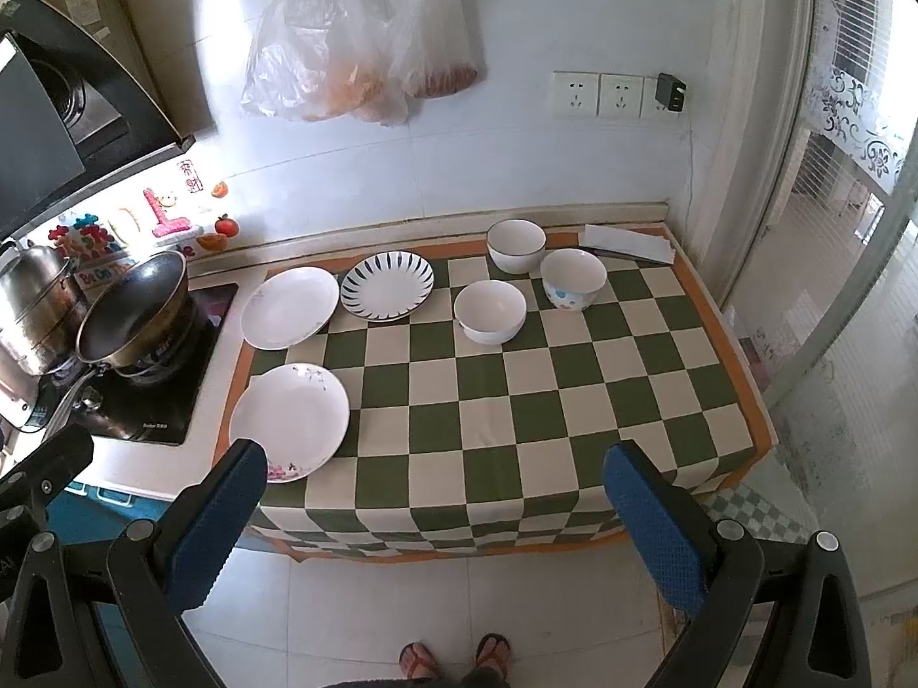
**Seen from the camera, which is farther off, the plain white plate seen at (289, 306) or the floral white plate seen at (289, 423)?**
The plain white plate.

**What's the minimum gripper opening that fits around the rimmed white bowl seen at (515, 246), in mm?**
106 mm.

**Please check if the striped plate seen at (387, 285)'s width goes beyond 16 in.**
No.

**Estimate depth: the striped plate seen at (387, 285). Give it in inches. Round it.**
30 in.

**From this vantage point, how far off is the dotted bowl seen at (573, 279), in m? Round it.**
0.67 m.

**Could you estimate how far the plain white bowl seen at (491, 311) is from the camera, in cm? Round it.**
66 cm.

